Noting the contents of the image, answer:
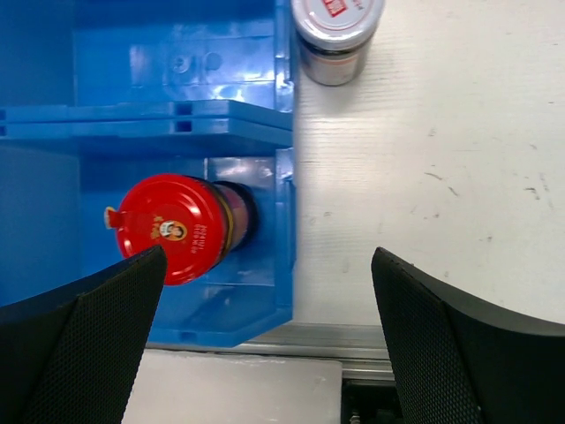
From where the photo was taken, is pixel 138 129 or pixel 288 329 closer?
pixel 138 129

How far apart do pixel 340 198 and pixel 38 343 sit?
10.90 inches

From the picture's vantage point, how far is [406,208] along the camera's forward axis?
1.046ft

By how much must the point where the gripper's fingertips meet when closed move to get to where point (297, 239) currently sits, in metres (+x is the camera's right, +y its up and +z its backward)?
(0.021, -0.005, -0.183)

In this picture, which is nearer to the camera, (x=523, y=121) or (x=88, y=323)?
(x=88, y=323)

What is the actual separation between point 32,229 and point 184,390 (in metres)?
0.211

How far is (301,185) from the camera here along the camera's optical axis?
32.9 centimetres

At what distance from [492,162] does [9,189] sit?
16.11 inches

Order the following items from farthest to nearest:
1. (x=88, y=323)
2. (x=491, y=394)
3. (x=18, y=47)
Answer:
(x=18, y=47), (x=88, y=323), (x=491, y=394)

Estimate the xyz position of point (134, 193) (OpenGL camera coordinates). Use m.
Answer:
(-0.086, 0.014, -0.200)

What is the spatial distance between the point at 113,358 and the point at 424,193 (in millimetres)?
286

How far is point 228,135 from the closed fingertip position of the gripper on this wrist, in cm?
10.6

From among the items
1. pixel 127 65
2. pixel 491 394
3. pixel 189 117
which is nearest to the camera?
pixel 491 394

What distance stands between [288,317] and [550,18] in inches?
13.25

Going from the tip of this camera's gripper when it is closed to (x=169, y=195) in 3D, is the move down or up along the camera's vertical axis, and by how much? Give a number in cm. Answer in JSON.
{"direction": "up", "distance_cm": 2.9}

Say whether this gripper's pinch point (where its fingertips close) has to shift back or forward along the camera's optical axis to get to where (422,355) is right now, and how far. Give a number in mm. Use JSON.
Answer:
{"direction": "back", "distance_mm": 53}

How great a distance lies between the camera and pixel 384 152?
31.8cm

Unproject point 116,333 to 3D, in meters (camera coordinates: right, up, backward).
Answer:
(-0.052, -0.036, -0.107)

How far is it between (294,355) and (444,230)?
18.7 cm

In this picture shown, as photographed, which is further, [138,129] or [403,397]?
[138,129]

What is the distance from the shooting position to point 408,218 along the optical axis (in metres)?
0.319

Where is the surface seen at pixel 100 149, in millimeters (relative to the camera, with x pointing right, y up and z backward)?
(-154, 57, -290)

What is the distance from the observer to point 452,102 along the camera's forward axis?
0.308 m

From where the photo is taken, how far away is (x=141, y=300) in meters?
0.127

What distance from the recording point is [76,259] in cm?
34.8

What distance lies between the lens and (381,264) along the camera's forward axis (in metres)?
0.135

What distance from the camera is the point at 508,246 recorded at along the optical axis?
31.1 cm
